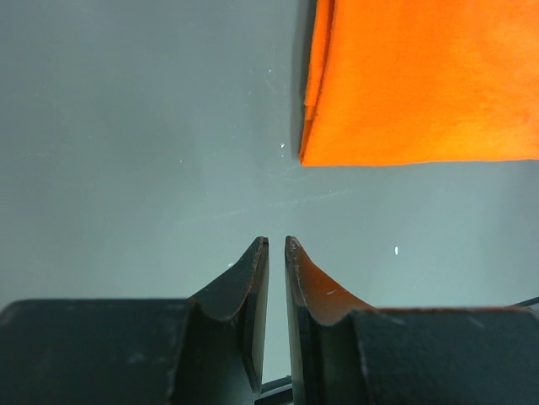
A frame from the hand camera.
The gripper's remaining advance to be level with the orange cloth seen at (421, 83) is 10 cm.
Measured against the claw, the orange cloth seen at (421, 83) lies right.
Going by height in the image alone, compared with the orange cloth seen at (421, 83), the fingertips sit lower.
